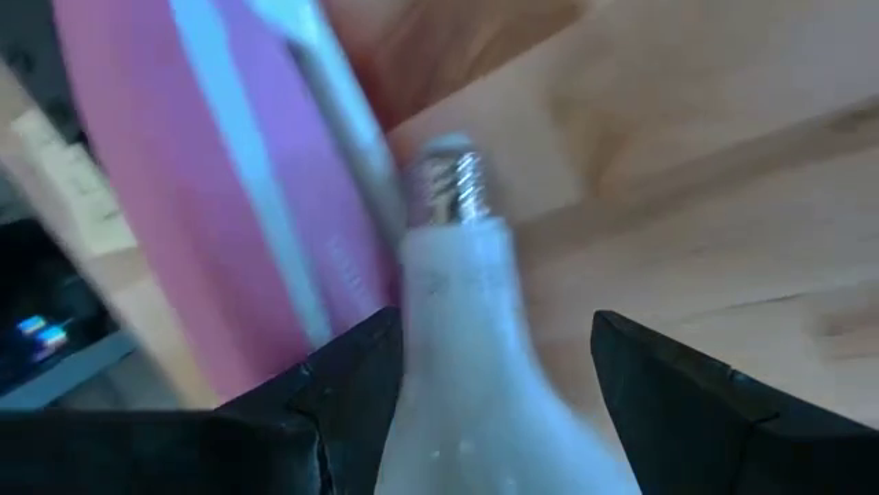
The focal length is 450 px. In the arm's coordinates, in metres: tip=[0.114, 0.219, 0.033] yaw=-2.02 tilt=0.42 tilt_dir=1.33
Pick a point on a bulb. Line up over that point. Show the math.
Bulb: pixel (486, 437)
Going straight down, the gripper lands at: (484, 328)
Offset right in the image ≈ 0.006 m
Offset up in the image ≈ -0.022 m
Image right, in the arm's axes = (cos(yaw), sin(yaw)) = (cos(-2.02), sin(-2.02)) = (-0.434, -0.901)
Image up, in the arm's axes = (-sin(yaw), cos(yaw)) = (0.901, -0.434)
Move = offset right × image right + offset up × image up = 0.006 × (-0.434, -0.901) + (-0.022) × (0.901, -0.434) = (-0.022, 0.004) m
Target = tip + move = (0.114, 0.219) + (-0.022, 0.004) = (0.092, 0.223) m
Length of the move = √((-0.022)² + 0.004²) = 0.022 m
Lined up to begin with (within 0.02 m)? 0.022 ≥ 0.02, so no
